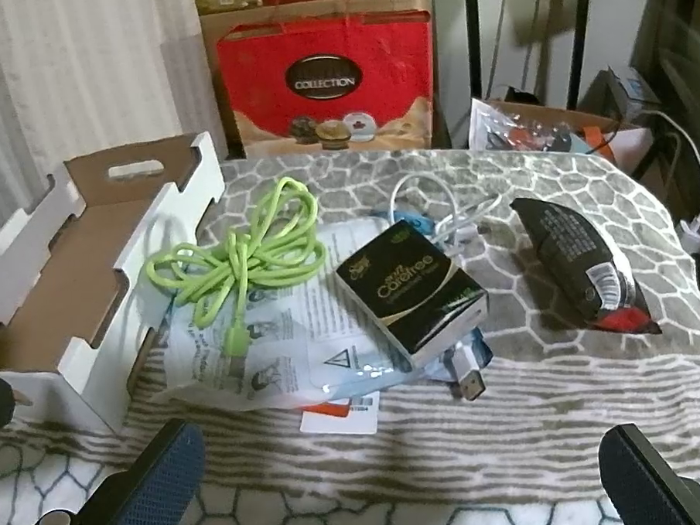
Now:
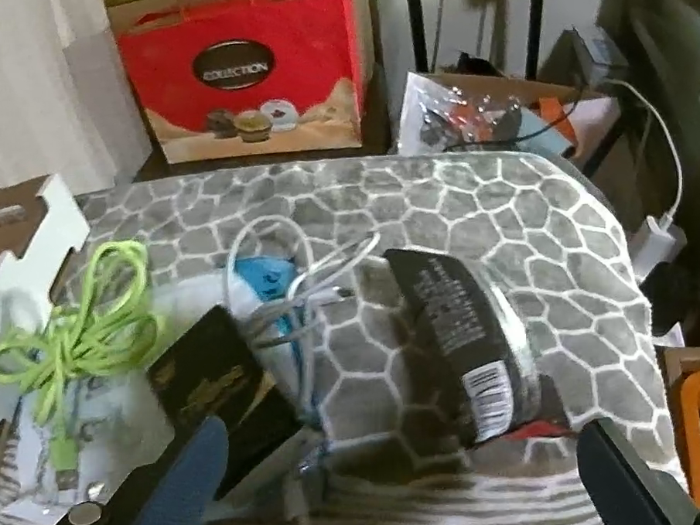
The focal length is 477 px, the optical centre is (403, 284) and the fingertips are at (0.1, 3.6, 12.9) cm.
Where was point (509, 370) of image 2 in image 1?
[615, 268]
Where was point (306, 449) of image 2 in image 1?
[477, 321]
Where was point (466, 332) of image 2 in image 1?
[584, 245]
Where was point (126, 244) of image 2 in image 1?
[296, 183]
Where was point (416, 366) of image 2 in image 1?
[535, 286]
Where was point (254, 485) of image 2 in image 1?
[437, 346]
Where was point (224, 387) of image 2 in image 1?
[418, 270]
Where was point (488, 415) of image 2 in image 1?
[606, 293]
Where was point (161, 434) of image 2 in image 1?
[334, 328]
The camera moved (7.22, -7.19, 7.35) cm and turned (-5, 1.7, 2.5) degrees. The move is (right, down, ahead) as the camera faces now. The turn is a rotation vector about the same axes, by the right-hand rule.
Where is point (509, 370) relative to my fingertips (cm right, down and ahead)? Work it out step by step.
Match in image 1: (615, 268)
Lens distortion: significant, but it mostly cancels in the depth
Corrected for the turn = (615, 268) rotated by (5, -1.7, -2.5) degrees = (598, 218)
Disparity in y = 218 − 370 = -152 px
Pixels from centre = 218 − 284 = -66 px
Depth = (focal length × move down − pixels from centre × move ahead) / disparity = (477 × (-7.19) − (-66) × 7.35) / (-152) = (-3429.63 − (-485.1)) / (-152) = -2944.53 / (-152) = 19.4 cm
Right of the camera ≈ 4.4 cm
Down from the camera ≈ 3.6 cm
From the fingertips = (right, down, depth) − fingertips = (4.4, 3.6, 19.4) − (0.1, 3.6, 12.9) = (4.3, 0.0, 6.5) cm
Between the fingers? no
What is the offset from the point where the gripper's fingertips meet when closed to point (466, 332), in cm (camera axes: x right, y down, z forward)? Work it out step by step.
Match in image 1: (584, 245)
Lens distortion: small
Corrected for the turn = (584, 245) rotated by (5, -1.7, -2.5) degrees = (567, 196)
Disparity in y = 196 − 332 = -136 px
Pixels from centre = 196 − 284 = -88 px
Depth = (focal length × move down − pixels from centre × move ahead) / disparity = (477 × (-7.19) − (-88) × 7.35) / (-136) = (-3429.63 − (-646.8)) / (-136) = -2782.83 / (-136) = 20.5 cm
Right of the camera = (x − centre x) × depth / focal length = (466 − 403) × 20.5 / 477 = 2.7 cm
Down from the camera = (y − centre y) × depth / focal length = (332 − 284) × 20.5 / 477 = 2.1 cm
From the fingertips = (right, down, depth) − fingertips = (2.7, 2.1, 20.5) − (0.1, 3.6, 12.9) = (2.6, -1.5, 7.6) cm
Between the fingers? no
